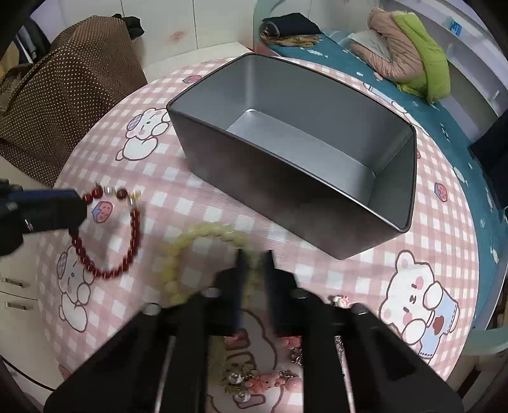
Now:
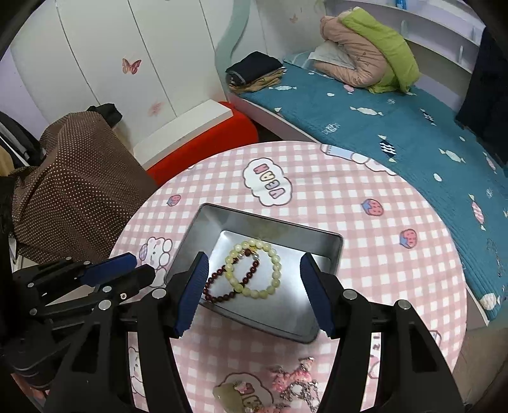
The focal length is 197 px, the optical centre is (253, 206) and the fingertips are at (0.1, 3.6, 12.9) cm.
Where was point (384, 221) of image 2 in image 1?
[421, 164]
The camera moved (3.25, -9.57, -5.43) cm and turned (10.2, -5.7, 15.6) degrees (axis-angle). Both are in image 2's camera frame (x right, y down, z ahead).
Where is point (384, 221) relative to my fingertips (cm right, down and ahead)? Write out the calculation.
Match in image 1: (421, 164)
Lens distortion: too large to triangulate
Estimated depth: about 21.4 cm
Right of the camera: about 17.0 cm
Down from the camera: about 1.9 cm
From the fingertips = (right, down, depth) - fingertips = (17.0, 1.9, 21.4) - (0.1, 3.6, 12.9) = (16.9, -1.7, 8.5) cm
Between the fingers? no
